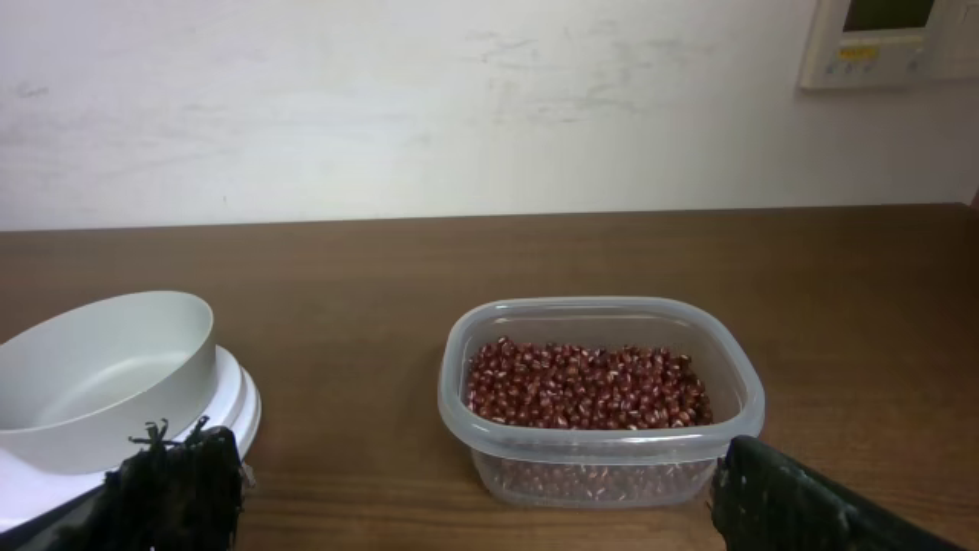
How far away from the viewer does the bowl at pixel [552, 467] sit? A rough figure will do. 24 centimeters
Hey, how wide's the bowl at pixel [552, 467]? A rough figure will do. 15 centimeters
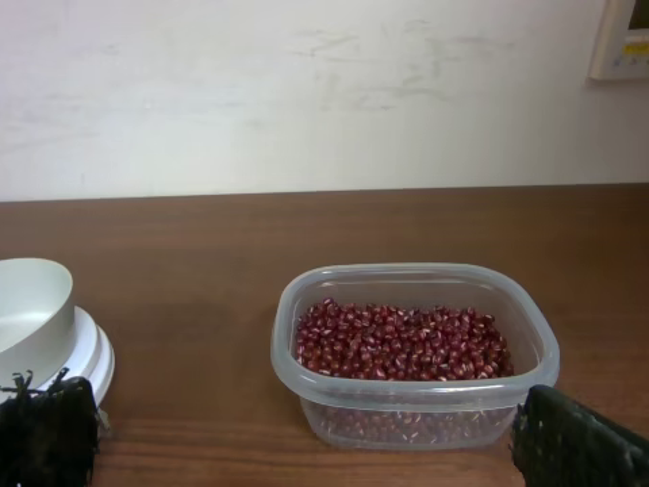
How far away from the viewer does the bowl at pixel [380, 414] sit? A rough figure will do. 24 centimeters
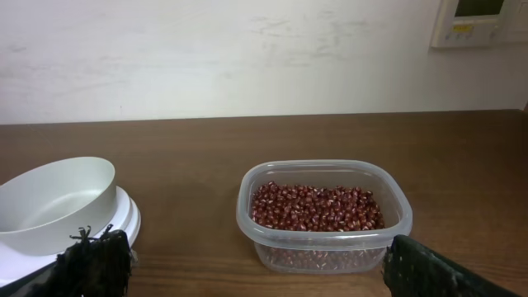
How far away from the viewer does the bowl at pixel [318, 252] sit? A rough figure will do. 23 centimeters
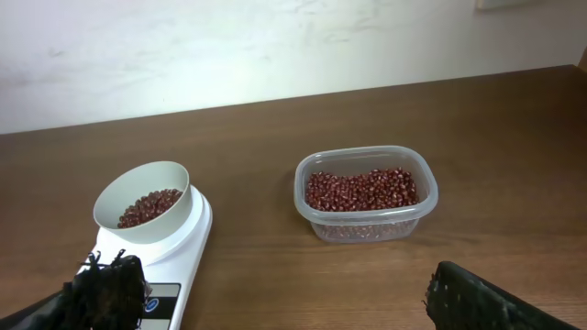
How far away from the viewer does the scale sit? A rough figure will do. 37 centimeters
